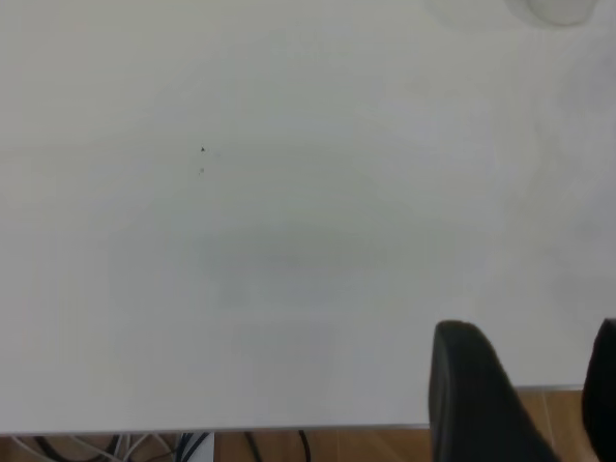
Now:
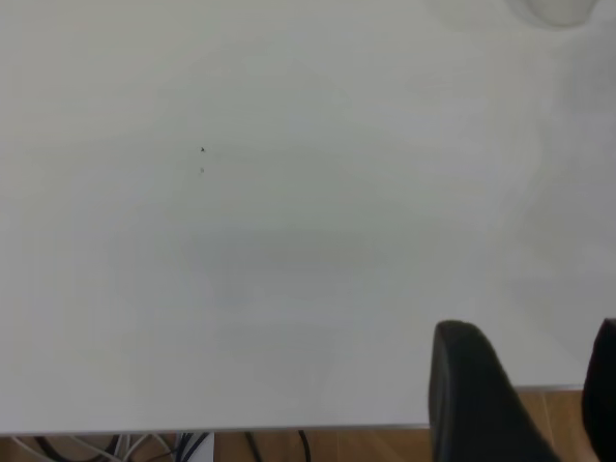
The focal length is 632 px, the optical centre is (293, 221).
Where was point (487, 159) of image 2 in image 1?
[486, 158]
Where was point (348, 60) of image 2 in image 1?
[348, 60]
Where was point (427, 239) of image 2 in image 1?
[426, 239]
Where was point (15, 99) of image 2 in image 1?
[14, 99]
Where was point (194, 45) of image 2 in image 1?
[193, 44]
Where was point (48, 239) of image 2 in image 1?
[47, 239]
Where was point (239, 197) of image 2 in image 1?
[238, 197]
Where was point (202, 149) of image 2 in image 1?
[202, 149]
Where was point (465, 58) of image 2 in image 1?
[465, 58]
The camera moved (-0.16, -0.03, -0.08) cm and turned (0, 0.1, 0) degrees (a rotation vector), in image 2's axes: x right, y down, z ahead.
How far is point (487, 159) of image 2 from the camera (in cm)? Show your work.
In image 1: (486, 158)
Lens distortion: small
With the camera's turn undone = (486, 158) rotated by (0, -0.1, 0) degrees = (485, 158)
Disparity in x = 485 - 487 = -2 px, too small to triangulate
Estimated depth ≈ 55.2 cm
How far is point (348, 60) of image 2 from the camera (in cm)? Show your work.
In image 1: (348, 60)
Lens distortion: small
With the camera's turn undone = (348, 60) rotated by (0, -0.1, 0) degrees = (347, 60)
Disparity in x = 347 - 348 = -1 px, too small to triangulate
Estimated depth ≈ 59.9 cm
